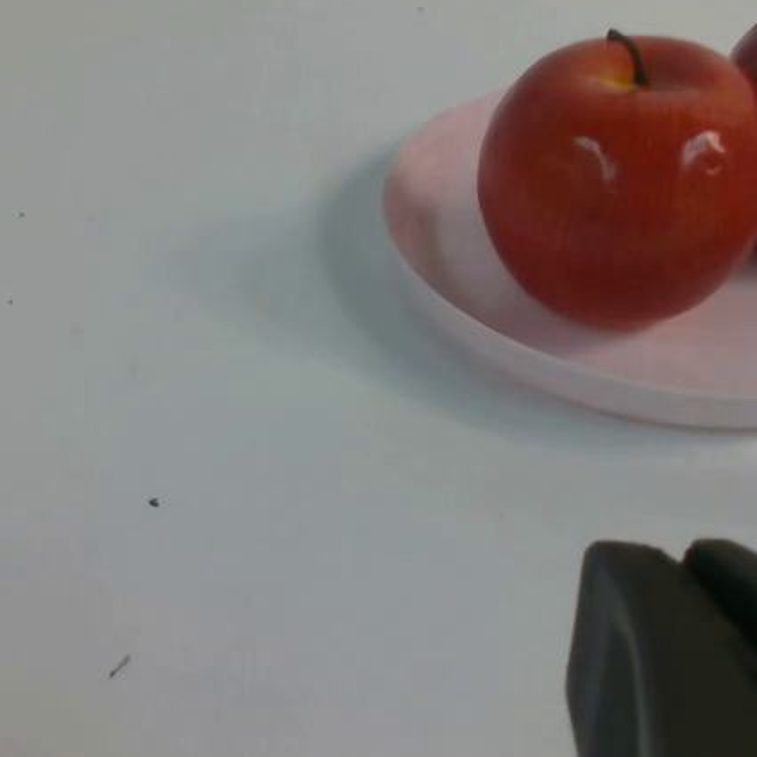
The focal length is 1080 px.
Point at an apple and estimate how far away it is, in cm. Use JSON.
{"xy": [632, 151], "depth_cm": 28.2}
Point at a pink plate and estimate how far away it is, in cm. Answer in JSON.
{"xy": [743, 360], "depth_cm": 31.8}
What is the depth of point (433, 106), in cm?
44.4
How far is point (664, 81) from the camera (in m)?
0.294
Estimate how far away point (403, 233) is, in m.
0.357
